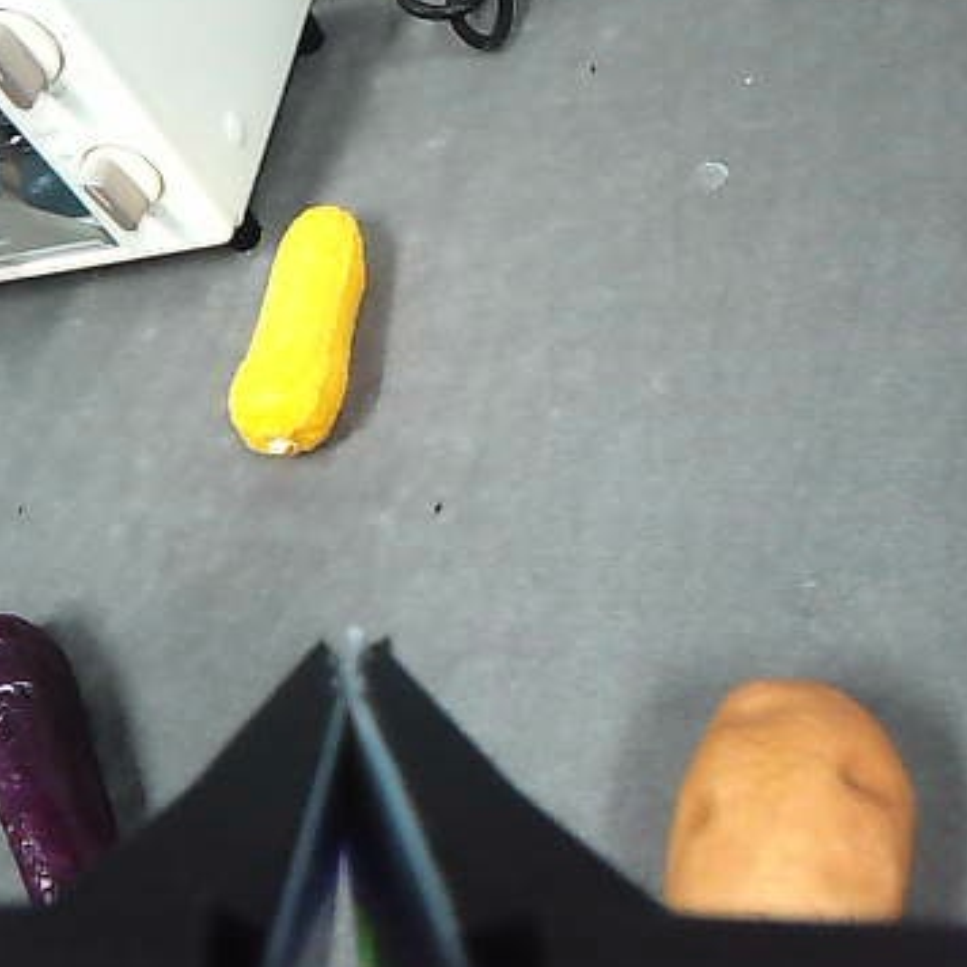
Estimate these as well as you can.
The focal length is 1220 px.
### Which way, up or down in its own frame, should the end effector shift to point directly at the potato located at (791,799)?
Down.

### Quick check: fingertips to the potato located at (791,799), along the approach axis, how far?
About 13.6 cm.

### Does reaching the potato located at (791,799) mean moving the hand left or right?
Right.

